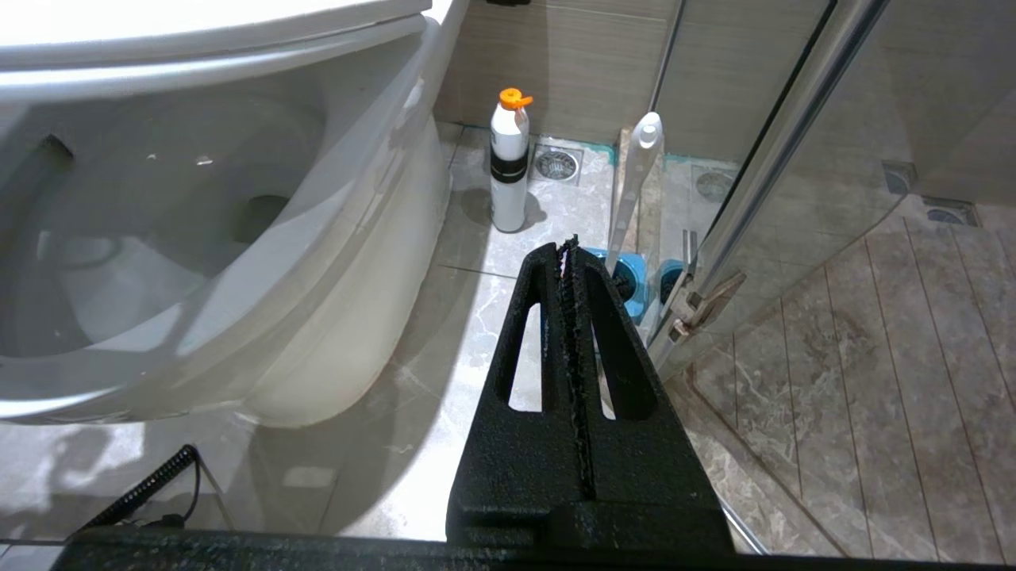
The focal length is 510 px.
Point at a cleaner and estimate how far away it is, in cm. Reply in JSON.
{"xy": [509, 158], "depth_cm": 78.3}
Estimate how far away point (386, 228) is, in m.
0.714
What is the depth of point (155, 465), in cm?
71.1
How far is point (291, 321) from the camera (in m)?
0.447
